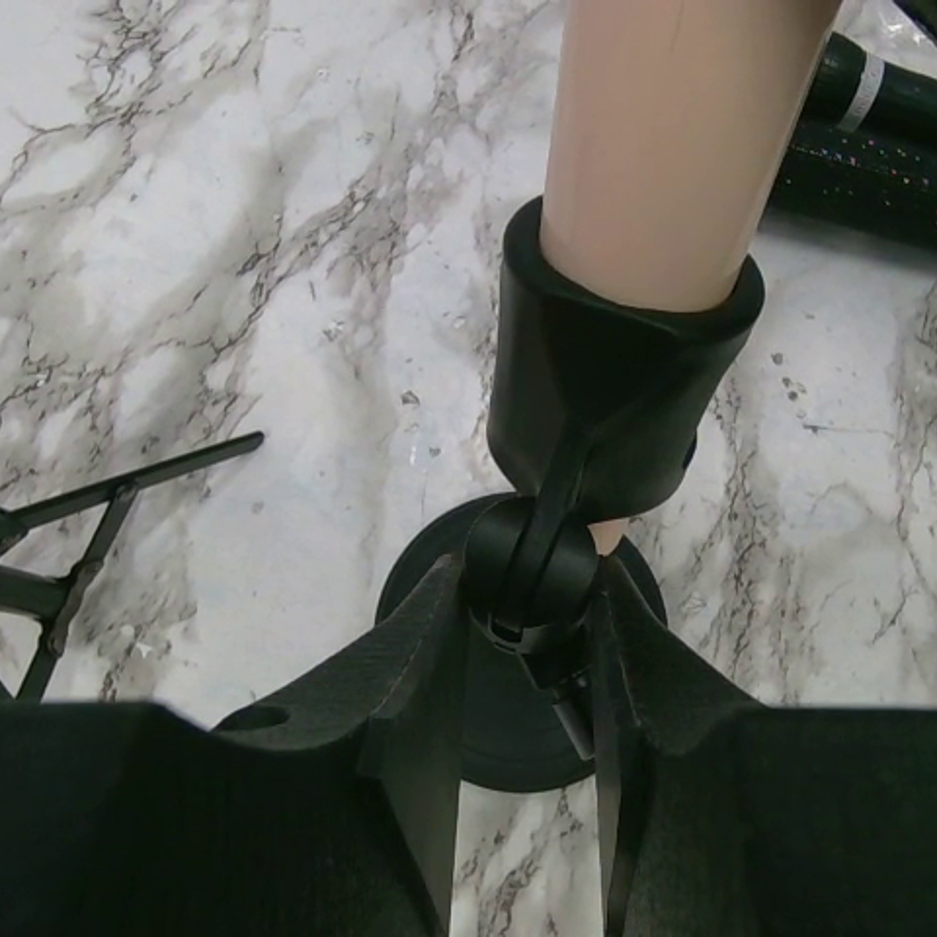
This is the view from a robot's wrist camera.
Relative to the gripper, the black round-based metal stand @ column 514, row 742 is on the left.
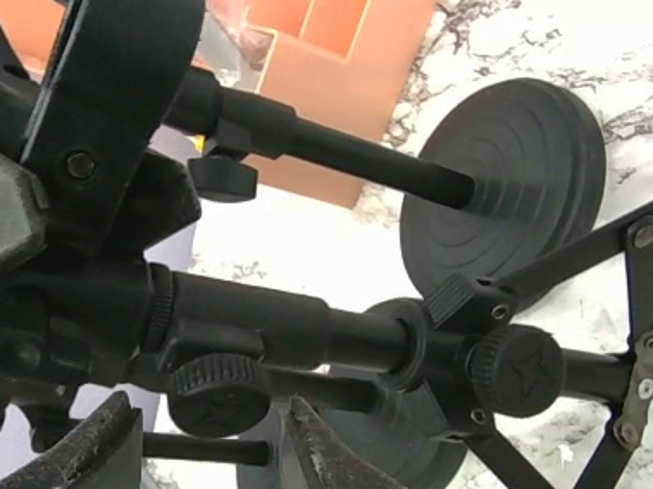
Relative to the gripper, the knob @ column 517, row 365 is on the right.
